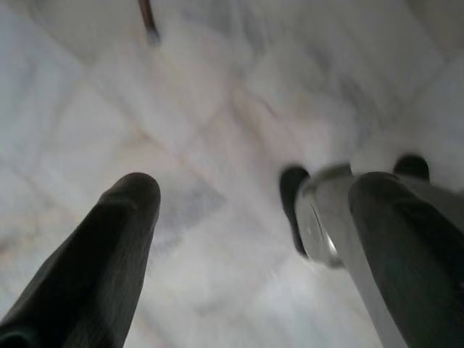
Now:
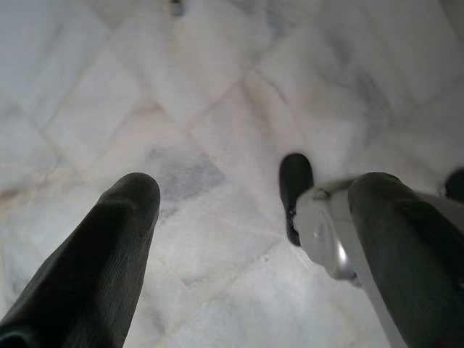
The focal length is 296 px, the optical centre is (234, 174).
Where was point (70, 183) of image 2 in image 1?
[64, 227]
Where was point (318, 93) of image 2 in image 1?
[306, 104]
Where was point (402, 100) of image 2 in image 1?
[386, 100]
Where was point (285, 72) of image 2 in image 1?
[270, 87]
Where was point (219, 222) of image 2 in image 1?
[225, 245]
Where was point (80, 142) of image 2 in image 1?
[69, 184]
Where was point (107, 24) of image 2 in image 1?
[83, 60]
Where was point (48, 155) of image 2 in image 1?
[36, 202]
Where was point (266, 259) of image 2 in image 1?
[278, 276]
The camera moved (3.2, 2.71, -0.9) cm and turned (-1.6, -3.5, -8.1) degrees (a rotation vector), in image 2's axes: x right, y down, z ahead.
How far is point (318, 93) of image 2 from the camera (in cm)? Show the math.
Same point in image 1: (306, 104)
Lens distortion: small
Without the rotation = (306, 104) rotated by (1.6, 3.5, 8.1) degrees = (336, 106)
Parallax in x = 336 - 318 = 18 px
Pixels from centre = 336 - 234 = 102 px
Depth = (focal length · move right - pixels from centre · move ahead) / parallax = (296 · 3.2 - 102 · (-0.9)) / 18 = (947.2 - (-91.8)) / 18 = 1039 / 18 = 57.7 cm
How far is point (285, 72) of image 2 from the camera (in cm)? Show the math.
Same point in image 1: (270, 87)
Lens distortion: small
Without the rotation = (270, 87) rotated by (1.6, 3.5, 8.1) degrees = (302, 84)
Parallax in x = 302 - 285 = 17 px
Pixels from centre = 302 - 234 = 68 px
Depth = (focal length · move right - pixels from centre · move ahead) / parallax = (296 · 3.2 - 68 · (-0.9)) / 17 = (947.2 - (-61.2)) / 17 = 1008.4 / 17 = 59.3 cm
